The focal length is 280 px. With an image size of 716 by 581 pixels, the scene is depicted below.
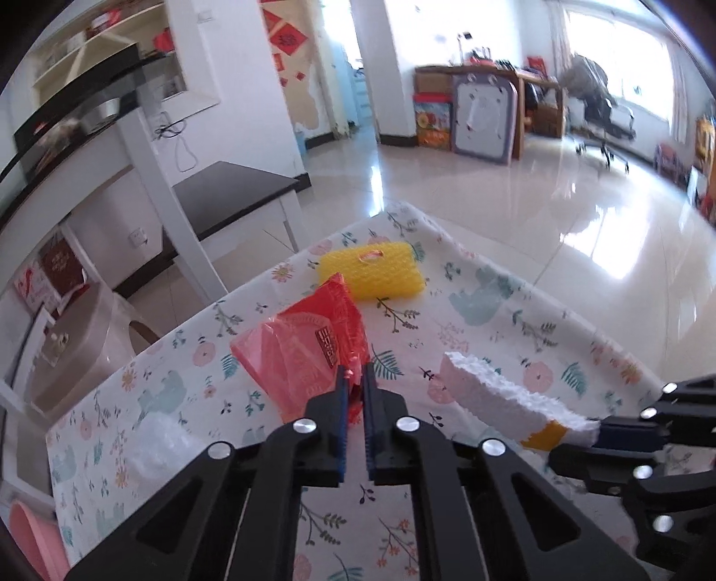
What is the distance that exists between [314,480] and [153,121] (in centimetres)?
162.8

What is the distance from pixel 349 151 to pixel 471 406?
264.3 centimetres

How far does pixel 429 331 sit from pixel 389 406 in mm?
101

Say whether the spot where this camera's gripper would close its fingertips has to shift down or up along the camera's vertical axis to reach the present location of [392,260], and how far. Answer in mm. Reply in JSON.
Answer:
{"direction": "up", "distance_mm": 68}

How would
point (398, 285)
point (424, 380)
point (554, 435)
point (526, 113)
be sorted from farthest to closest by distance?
point (526, 113)
point (398, 285)
point (424, 380)
point (554, 435)

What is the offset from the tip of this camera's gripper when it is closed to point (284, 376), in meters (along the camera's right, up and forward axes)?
(-0.037, -0.003, 0.005)

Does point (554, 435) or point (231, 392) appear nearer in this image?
point (554, 435)

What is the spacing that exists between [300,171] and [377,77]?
3.983 feet

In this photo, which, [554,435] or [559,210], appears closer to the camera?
[554,435]

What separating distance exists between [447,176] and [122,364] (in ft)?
5.98

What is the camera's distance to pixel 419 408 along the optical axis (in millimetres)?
148

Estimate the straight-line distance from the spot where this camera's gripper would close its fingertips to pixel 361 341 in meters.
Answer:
0.02

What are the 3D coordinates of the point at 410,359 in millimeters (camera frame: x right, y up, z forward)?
(35, -36, 172)

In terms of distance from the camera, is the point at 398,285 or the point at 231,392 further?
the point at 398,285

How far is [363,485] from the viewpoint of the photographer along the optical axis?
0.12m

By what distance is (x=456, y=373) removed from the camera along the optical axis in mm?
129

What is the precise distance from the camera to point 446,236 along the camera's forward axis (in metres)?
0.24

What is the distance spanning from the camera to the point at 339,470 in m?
0.07

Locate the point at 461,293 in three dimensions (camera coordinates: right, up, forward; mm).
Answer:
(80, 8, 201)

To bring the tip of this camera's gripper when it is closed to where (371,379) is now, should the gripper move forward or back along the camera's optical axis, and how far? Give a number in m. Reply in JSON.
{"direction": "back", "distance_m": 0.024}

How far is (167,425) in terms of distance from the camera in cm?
15.6

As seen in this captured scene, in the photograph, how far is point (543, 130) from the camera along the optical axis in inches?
89.01

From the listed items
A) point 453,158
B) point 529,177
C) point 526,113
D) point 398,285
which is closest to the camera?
point 398,285

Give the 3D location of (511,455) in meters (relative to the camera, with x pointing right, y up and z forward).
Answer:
(0.044, -0.043, 0.060)

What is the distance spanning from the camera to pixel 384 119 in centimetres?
210.0

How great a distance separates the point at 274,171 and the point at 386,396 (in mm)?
1750

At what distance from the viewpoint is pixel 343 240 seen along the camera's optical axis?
0.840 ft
